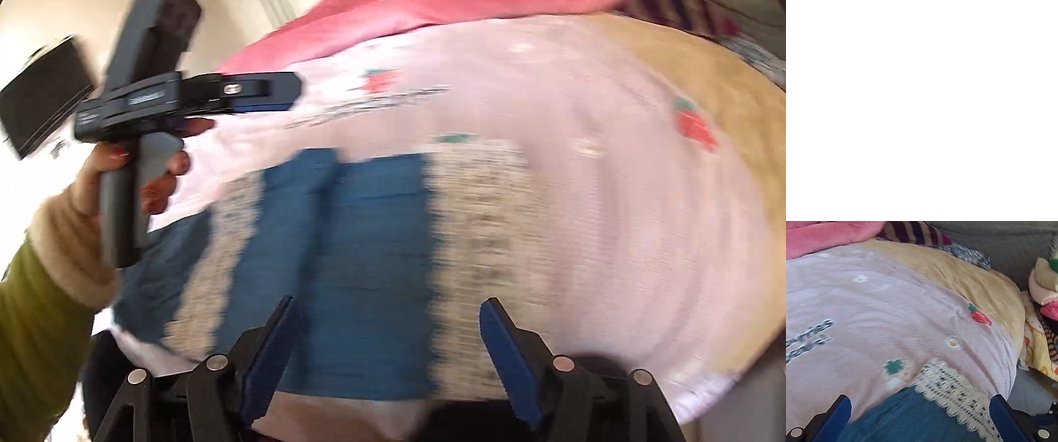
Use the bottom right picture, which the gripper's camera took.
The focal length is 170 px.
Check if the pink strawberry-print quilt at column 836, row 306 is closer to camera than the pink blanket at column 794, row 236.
yep
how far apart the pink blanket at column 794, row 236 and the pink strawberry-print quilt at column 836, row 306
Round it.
I get 0.43 meters.
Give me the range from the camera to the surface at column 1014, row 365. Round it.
Its depth is about 0.36 meters.
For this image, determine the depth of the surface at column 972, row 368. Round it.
The depth is 0.28 meters.
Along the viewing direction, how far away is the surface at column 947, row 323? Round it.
About 0.36 meters.
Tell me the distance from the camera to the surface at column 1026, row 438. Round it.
About 0.06 meters.
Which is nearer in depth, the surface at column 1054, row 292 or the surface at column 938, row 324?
It looks like the surface at column 938, row 324 is nearer.
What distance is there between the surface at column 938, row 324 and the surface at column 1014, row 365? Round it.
Somewhere around 0.21 meters.
